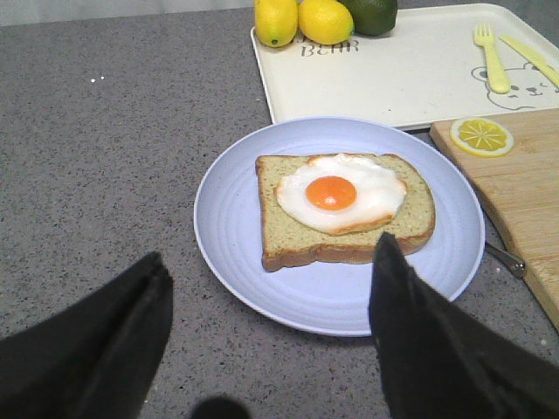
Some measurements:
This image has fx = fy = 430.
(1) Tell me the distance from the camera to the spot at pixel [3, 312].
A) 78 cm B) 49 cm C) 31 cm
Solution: C) 31 cm
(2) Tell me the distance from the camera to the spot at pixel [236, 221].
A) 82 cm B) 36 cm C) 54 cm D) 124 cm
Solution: B) 36 cm
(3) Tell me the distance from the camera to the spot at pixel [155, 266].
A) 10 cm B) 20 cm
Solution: A) 10 cm
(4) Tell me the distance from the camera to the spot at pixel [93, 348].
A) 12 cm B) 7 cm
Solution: B) 7 cm
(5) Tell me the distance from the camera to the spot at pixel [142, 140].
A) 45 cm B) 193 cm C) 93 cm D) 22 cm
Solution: A) 45 cm
